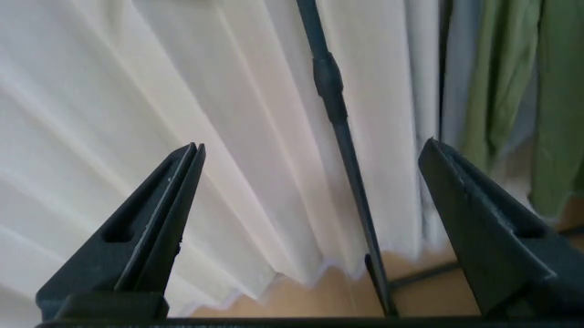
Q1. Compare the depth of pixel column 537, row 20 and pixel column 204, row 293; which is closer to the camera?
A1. pixel column 537, row 20

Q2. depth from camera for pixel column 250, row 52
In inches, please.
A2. 21.9

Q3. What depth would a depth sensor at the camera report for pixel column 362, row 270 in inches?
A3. 40.8

